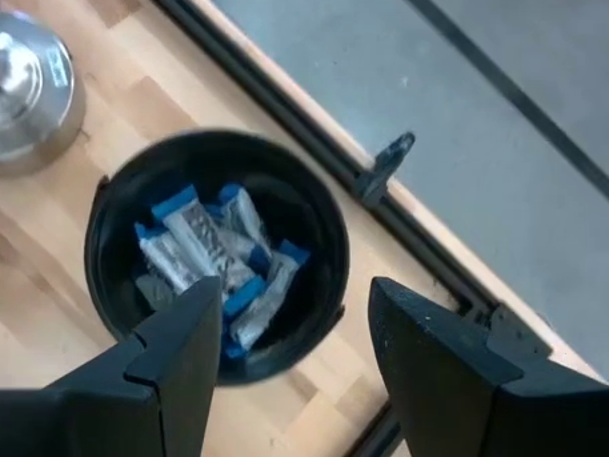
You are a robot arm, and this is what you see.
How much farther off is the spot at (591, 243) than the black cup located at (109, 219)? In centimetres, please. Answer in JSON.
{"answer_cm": 128.0}
